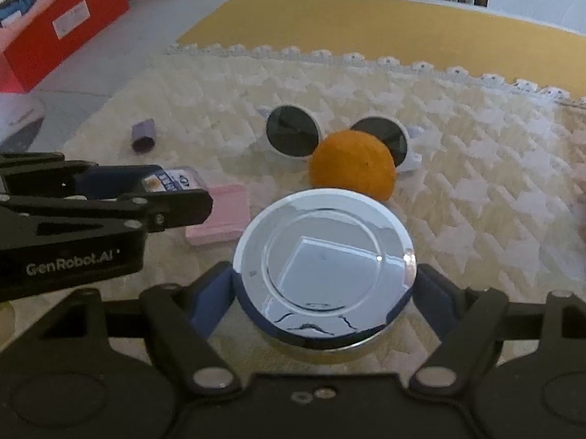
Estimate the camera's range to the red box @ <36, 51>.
The camera is 44.4 centimeters from the red box @ <36, 51>.

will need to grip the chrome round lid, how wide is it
6.2 centimeters, roughly.

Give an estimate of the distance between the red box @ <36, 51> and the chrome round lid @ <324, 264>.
approx 60.5 centimeters

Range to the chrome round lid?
Maybe 12.7 centimeters.

